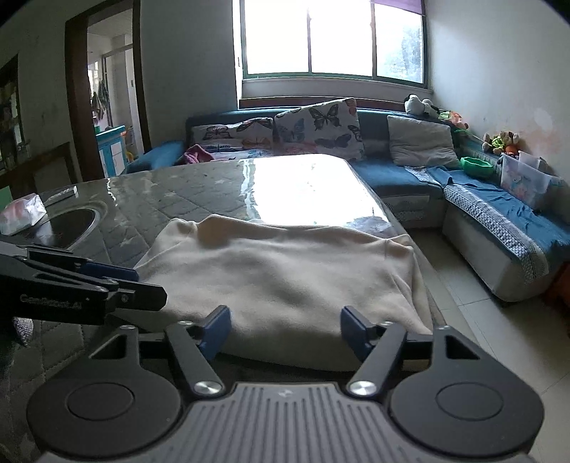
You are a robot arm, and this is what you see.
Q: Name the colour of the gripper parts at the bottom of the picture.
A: The gripper parts are black.
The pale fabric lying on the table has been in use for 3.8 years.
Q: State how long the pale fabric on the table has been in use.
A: 3.8 years
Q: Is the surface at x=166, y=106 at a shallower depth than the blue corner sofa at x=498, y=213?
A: No
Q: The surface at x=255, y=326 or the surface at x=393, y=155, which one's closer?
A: Weighing the surface at x=393, y=155 against the surface at x=255, y=326 for camera distance, the nearer is the surface at x=255, y=326.
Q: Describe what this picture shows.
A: A black gripper is in front of a pale, crumpled piece of fabric on a dark table, with blue cushioned seating and a bright window behind it.
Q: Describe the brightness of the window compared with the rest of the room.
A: Much brighter, nearly washed out to white.
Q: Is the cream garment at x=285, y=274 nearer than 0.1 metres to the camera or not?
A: No
